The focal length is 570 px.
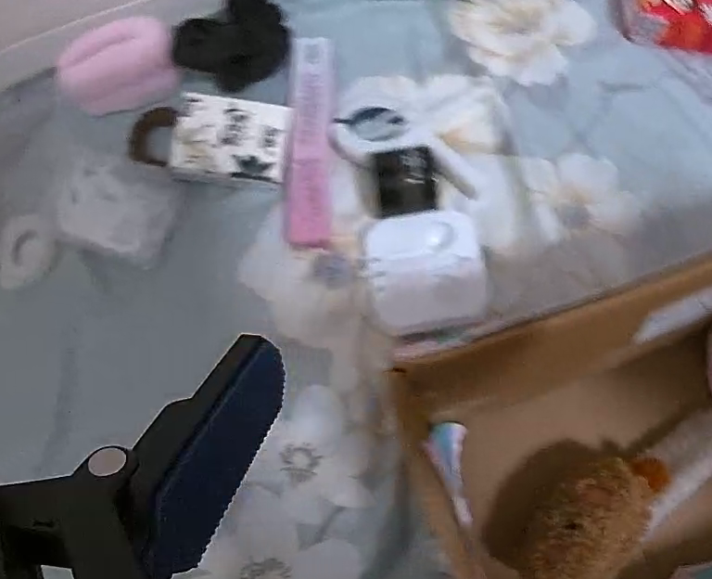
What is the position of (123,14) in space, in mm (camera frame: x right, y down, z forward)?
(-167, -173, 330)

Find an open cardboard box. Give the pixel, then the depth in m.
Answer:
(700, 289), 0.202 m

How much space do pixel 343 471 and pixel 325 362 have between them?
56 mm

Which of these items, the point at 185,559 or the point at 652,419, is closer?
the point at 185,559

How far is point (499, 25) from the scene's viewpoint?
1.107 feet

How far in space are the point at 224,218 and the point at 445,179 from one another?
0.417 feet

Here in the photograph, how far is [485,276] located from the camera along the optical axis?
29.3 cm

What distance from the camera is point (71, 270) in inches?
12.46

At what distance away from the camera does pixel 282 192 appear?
318 mm

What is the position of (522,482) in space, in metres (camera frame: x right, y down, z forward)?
(0.077, 0.097, 0.261)

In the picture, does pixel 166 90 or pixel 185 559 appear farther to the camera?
pixel 166 90

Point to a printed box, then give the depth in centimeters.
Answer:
(232, 140), 31.4 centimeters

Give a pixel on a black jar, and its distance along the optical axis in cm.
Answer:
[405, 182], 31.1 cm

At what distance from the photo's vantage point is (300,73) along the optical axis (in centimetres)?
33.6

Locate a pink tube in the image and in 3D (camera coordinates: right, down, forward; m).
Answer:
[311,145], at (-0.028, -0.082, 0.322)

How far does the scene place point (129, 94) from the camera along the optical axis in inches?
13.21

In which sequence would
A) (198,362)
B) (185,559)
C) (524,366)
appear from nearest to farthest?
(185,559) → (524,366) → (198,362)

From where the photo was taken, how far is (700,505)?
0.24 meters

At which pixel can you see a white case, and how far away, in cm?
[424, 270], 29.7 cm

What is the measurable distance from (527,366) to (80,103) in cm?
31.6

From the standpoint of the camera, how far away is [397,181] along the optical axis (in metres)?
0.31

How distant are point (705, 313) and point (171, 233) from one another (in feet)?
0.95

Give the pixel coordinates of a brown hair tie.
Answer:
(143, 134)
